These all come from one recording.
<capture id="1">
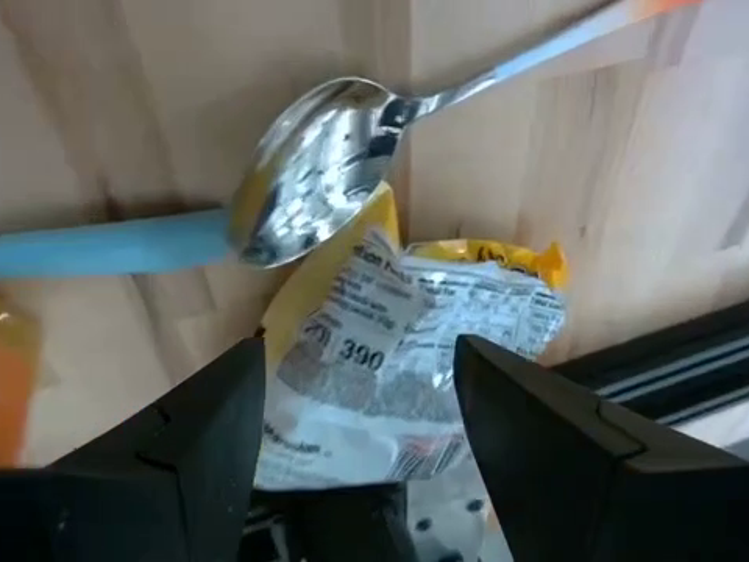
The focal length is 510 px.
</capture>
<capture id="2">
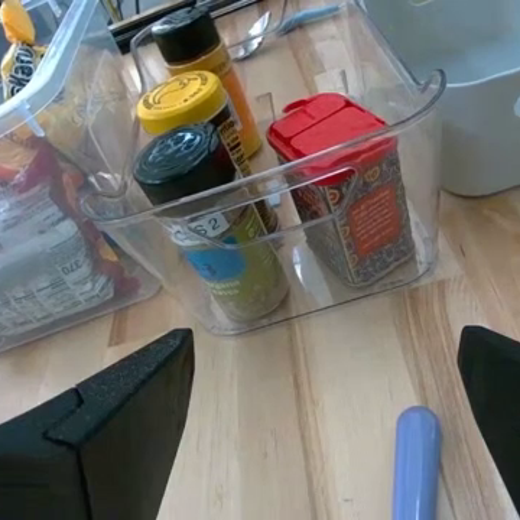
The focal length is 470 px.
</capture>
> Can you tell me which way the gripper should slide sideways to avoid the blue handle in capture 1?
Right
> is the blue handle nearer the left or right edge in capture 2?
Right
